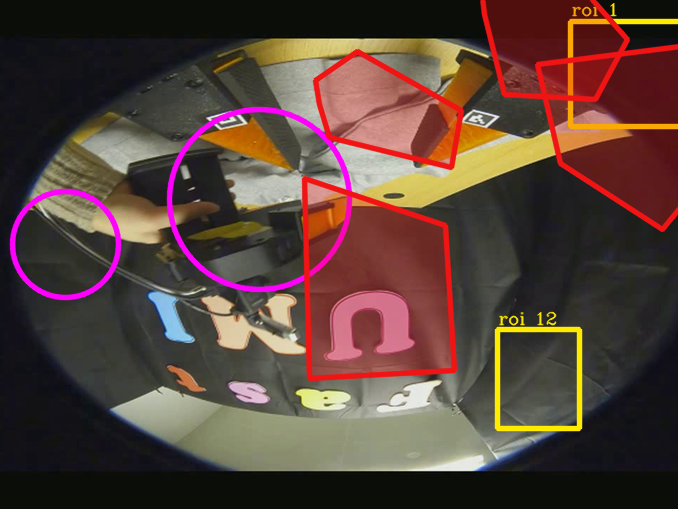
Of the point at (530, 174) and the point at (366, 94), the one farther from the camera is the point at (530, 174).
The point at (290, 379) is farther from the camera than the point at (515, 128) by 65.9 centimeters.
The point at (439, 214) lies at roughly 67.9 centimeters from the camera.
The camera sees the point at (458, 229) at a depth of 67.5 centimeters.
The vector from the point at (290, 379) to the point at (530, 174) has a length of 125.1 centimeters.
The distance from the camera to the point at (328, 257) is 68.2 centimeters.
